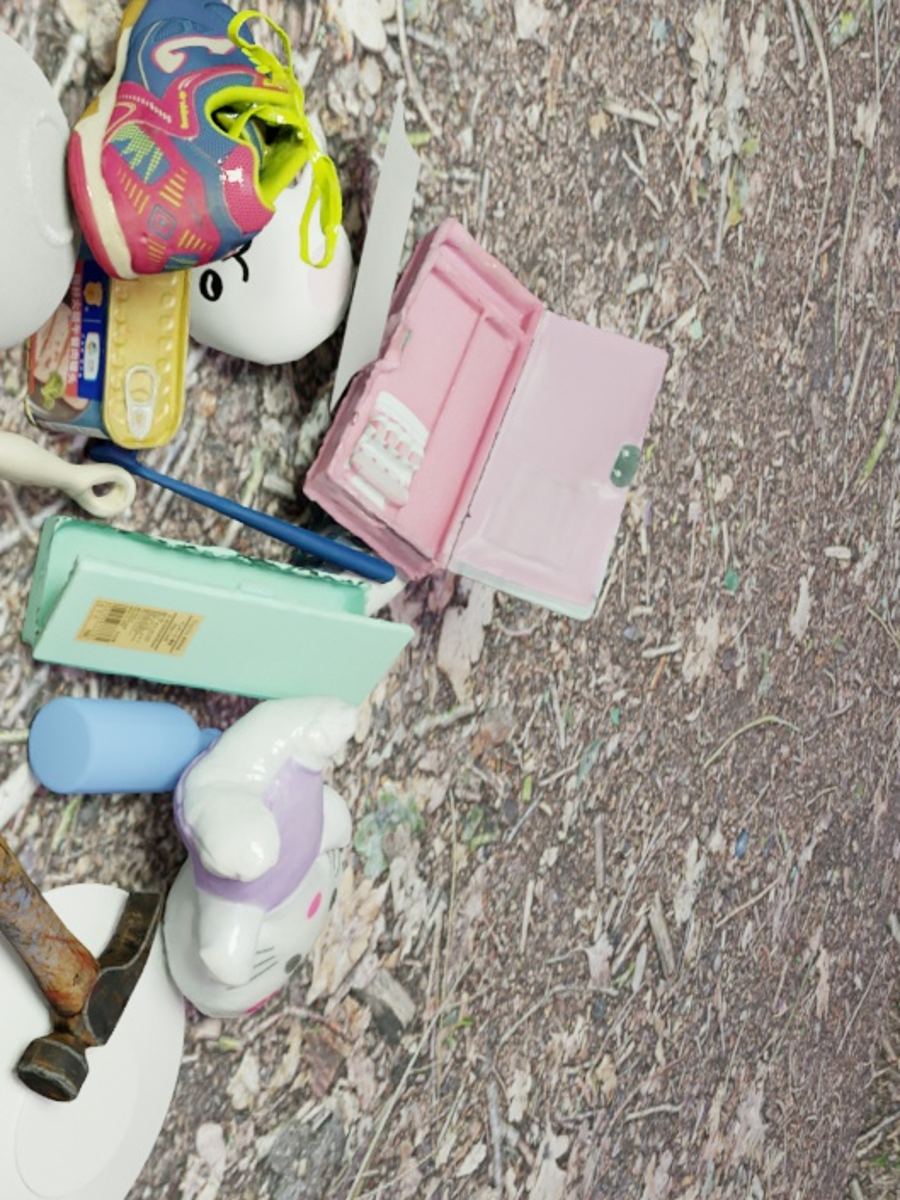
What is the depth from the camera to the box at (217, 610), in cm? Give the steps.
Edges: (32, 583), (400, 657)
True size across the view ≈ 18.6 cm
Size in pixels = sqrt((400 - 32)^2 + (657 - 583)^2) = 375 px
Focal length ≈ 1560 px
Distance from the camera = focal length * true size / size in pixels = 1560 * 18.6 / 375 = 77.4 cm
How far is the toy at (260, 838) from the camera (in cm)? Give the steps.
Edges: (273, 700), (250, 1011)
True size across the view ≈ 16.8 cm
Size in pixels = sqrt((273 - 250)^2 + (1011 - 700)^2) = 312 px
Distance from the camera = focal length * true size / size in pixels = 1560 * 16.8 / 312 = 84.0 cm
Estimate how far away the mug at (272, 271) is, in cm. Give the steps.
Edges: (304, 170), (302, 358)
True size across the view ≈ 9.7 cm
Size in pixels = sqrt((304 - 302)^2 + (358 - 170)^2) = 188 px
Distance from the camera = focal length * true size / size in pixels = 1560 * 9.7 / 188 = 80.5 cm
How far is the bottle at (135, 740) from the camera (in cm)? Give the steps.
Edges: (28, 735), (219, 735)
True size across the view ≈ 10.0 cm
Size in pixels = 219 - 28 = 191 px
Distance from the camera = focal length * true size / size in pixels = 1560 * 10.0 / 191 = 81.7 cm
